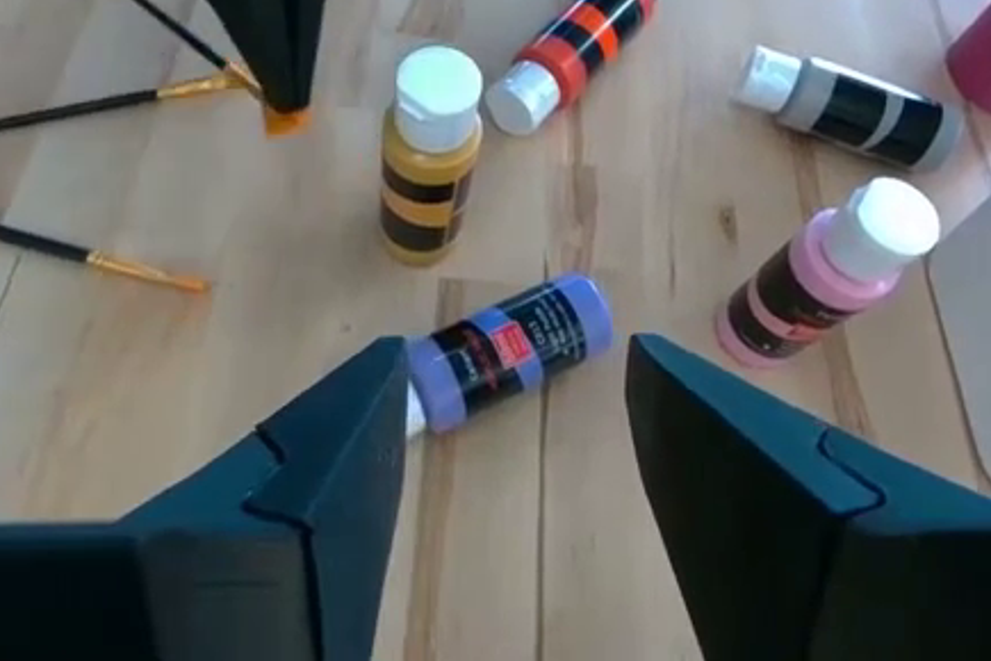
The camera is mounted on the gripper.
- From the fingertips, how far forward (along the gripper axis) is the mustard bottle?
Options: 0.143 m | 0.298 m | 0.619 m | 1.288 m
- 0.143 m
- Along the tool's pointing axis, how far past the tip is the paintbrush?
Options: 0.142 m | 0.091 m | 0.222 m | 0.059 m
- 0.222 m
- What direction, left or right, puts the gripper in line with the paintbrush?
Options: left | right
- left
